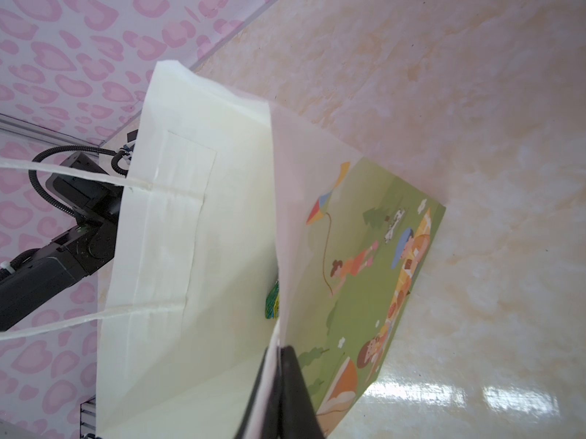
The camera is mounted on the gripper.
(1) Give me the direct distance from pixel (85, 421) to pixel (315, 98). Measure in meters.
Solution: 0.957 meters.
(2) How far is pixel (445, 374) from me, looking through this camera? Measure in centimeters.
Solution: 27.5 centimeters.
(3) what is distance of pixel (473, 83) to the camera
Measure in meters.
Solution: 0.289 meters.
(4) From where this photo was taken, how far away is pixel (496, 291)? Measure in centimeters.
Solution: 26.2 centimeters.
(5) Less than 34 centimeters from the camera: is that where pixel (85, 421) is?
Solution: No.
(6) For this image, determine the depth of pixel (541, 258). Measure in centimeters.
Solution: 24.9 centimeters.
